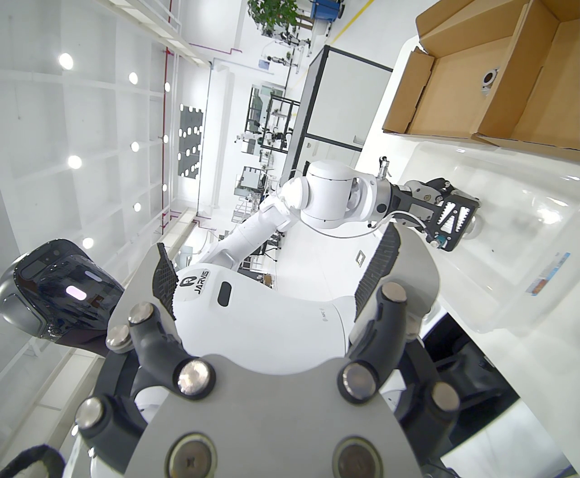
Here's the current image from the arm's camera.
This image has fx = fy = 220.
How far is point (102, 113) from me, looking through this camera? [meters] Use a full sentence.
From the lens, point (102, 113) is about 3.765 m away.

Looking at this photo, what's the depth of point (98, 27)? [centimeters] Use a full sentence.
The depth of point (98, 27) is 318.0 cm.

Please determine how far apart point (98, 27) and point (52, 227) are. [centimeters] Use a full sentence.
A string stretched from point (98, 27) to point (52, 227) would measure 332.3 cm.

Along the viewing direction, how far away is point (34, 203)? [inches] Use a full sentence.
Along the camera's viewing axis, point (34, 203) is 117.2 in out.

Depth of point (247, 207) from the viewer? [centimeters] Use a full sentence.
Point (247, 207) has a depth from the camera of 613.9 cm.

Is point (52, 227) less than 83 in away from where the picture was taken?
no

